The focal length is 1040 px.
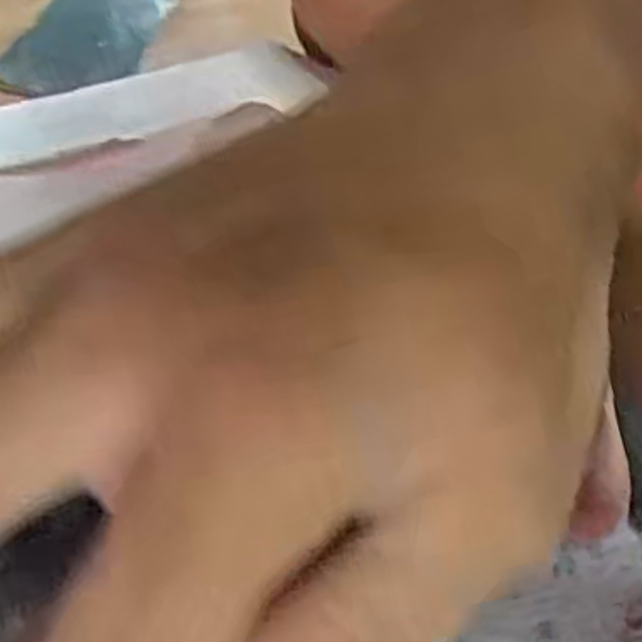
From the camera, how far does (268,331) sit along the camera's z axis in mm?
144

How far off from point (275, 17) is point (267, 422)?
517mm

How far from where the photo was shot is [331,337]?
14.4cm

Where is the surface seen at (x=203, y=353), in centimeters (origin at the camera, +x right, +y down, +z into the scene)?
(-1.5, 0.4, 13.9)

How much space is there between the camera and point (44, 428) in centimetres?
14.4

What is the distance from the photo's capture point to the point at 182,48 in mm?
595

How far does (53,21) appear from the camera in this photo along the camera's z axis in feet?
1.977

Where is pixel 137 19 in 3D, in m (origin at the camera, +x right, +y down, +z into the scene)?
(-0.100, -0.166, 0.611)

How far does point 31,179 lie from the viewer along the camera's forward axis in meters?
0.366

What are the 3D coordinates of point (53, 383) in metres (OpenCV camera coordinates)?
(-0.036, 0.009, 0.145)

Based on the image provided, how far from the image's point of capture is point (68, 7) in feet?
2.001

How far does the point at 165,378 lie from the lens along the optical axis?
141 mm

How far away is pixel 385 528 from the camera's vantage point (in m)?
0.148
